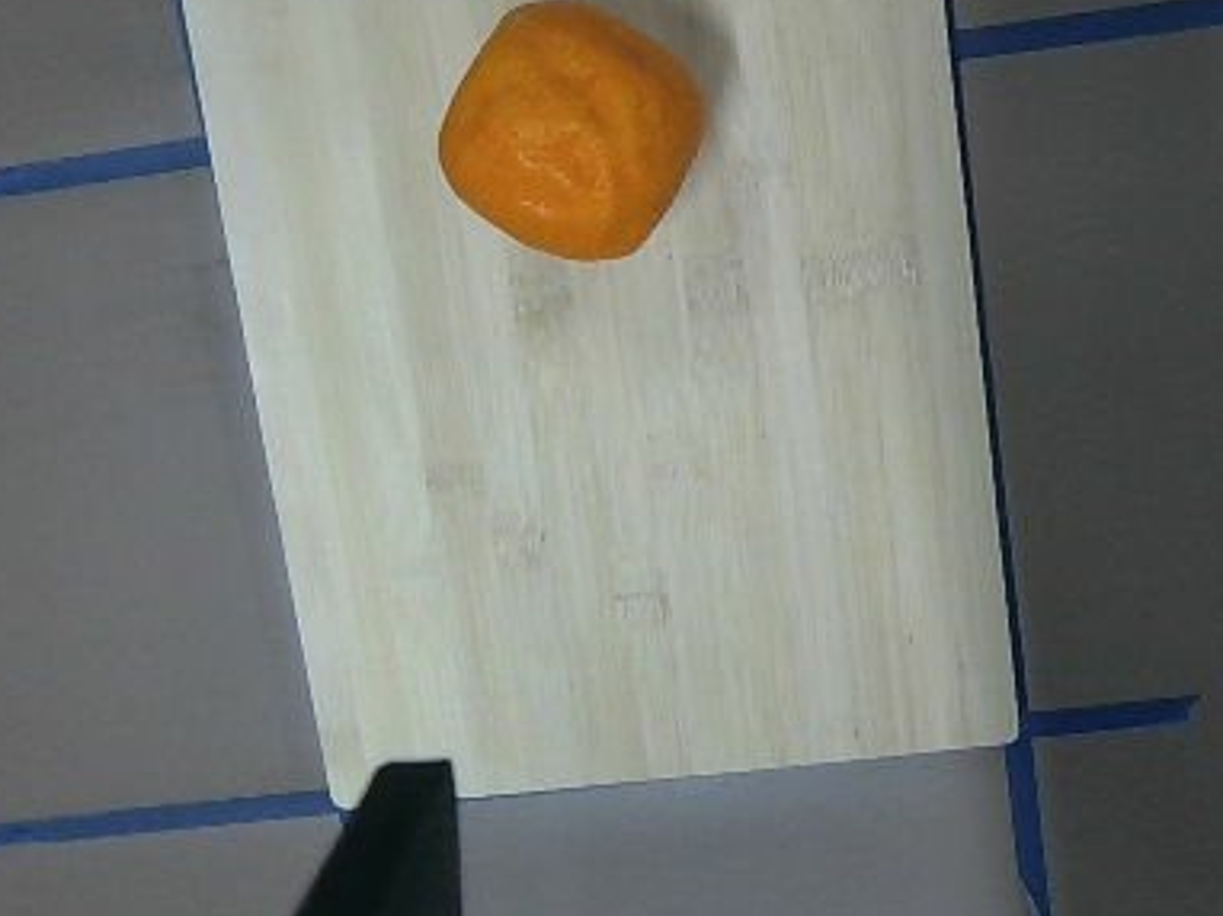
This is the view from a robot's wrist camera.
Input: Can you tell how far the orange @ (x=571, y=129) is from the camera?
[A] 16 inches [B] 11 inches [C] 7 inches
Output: A
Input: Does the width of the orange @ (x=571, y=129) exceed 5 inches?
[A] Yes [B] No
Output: B
